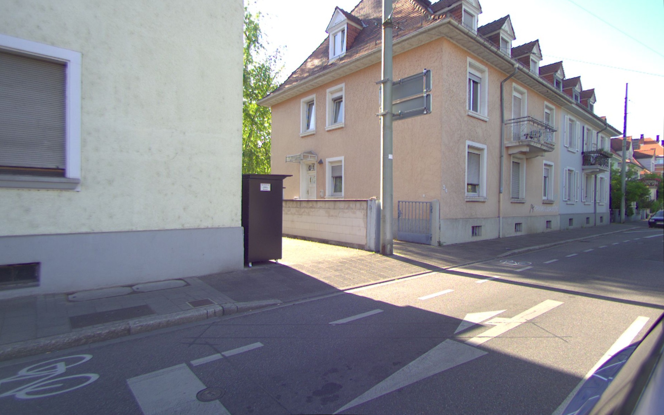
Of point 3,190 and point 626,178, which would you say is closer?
point 3,190

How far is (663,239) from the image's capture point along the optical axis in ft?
51.4

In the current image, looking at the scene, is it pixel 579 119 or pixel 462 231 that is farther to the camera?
pixel 579 119

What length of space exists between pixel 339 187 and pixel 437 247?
6.68 meters

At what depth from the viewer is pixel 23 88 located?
16.7 feet

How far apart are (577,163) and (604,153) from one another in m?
2.95

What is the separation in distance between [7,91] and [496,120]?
50.9 feet

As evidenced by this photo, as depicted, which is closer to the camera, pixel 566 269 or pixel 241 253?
pixel 241 253

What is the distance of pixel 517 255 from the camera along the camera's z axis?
415 inches

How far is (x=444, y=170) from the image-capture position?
480 inches

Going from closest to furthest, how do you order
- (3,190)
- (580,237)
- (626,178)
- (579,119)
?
(3,190)
(580,237)
(579,119)
(626,178)

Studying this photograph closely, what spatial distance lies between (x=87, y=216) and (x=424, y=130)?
35.1ft

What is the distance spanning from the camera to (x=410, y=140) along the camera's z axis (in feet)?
43.1

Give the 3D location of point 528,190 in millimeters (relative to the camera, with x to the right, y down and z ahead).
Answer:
(10021, -639, 17106)

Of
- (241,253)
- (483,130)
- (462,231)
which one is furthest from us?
(483,130)

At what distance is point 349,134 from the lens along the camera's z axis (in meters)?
15.6

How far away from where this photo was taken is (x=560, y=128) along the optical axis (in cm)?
2006

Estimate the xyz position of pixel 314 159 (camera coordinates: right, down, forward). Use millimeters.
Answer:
(-690, -2219, 17936)

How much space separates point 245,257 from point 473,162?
10532mm

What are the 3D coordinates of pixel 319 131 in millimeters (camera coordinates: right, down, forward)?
(-422, -3499, 17391)

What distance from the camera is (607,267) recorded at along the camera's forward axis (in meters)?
8.47

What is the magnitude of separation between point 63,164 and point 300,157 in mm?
12064

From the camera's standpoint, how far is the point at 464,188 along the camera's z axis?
1315 centimetres
